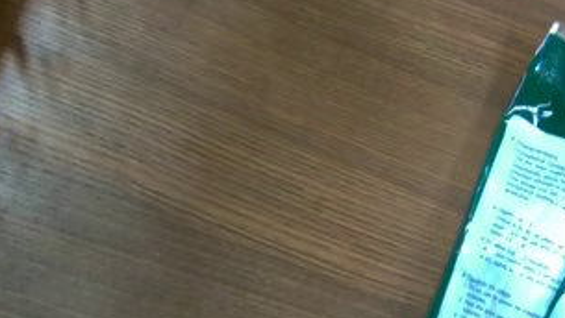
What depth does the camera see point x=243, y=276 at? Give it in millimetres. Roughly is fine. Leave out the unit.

268

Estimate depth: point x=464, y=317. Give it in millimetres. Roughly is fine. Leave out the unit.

263

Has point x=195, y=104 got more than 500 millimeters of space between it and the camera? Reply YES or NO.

NO.

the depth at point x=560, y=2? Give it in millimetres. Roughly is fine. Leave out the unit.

299

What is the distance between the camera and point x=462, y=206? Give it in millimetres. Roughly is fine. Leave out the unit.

283

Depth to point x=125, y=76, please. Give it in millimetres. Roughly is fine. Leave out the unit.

271

